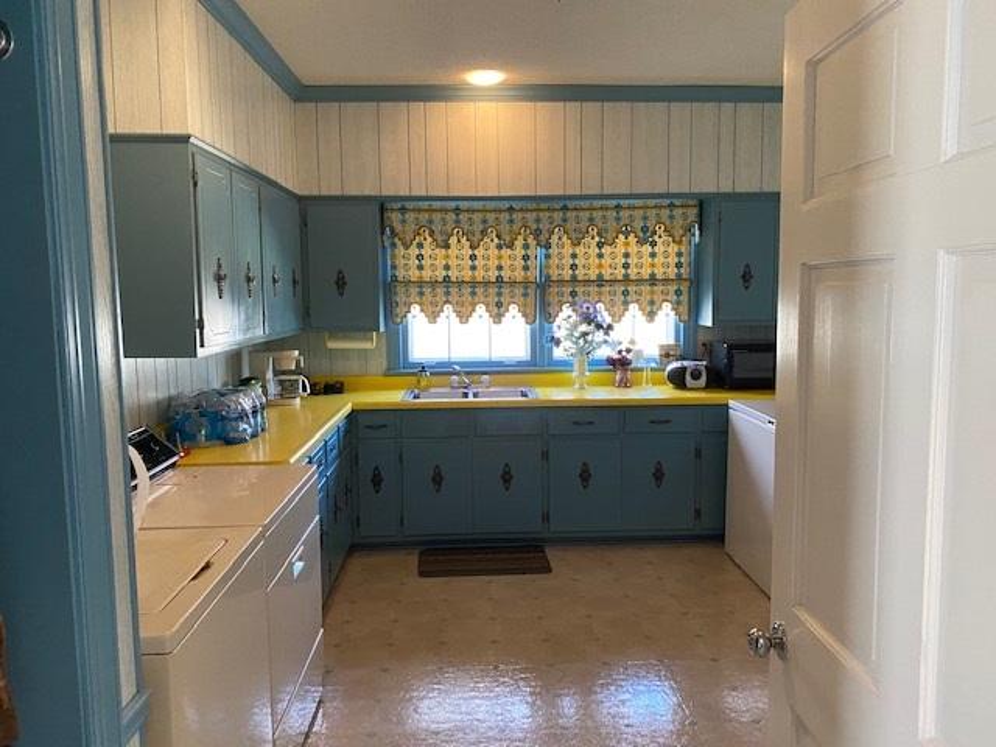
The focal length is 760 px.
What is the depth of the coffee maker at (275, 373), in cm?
416.8
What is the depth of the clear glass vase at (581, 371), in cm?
466.8
